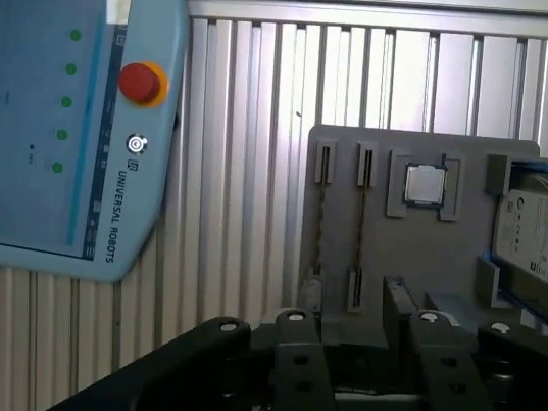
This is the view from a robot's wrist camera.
A grasp on the square silver processor chip requires a jaw opening of about 0.03m.
In this photo, of the flat grey plastic tray and the red button, the more distant one is the flat grey plastic tray.
